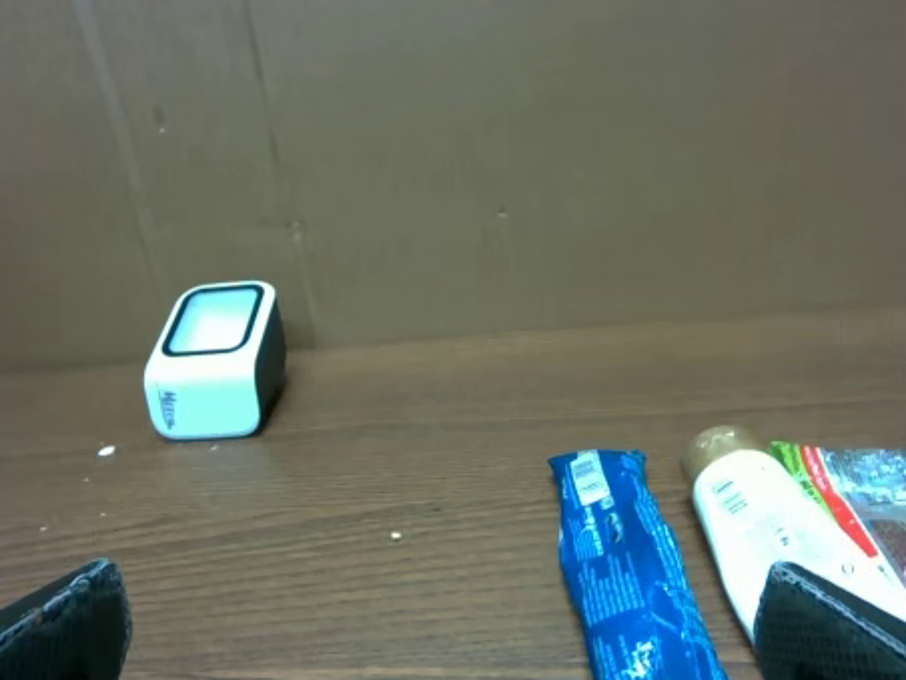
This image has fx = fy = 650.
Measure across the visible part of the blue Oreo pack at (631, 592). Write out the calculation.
True size ≈ 5.0 cm
Opposite edges: (576, 607), (685, 578)
Size in the image = √((685 - 576)² + (607 - 578)²) = 113 px
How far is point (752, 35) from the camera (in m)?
0.512
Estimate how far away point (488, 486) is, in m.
0.418
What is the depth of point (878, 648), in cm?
6.9
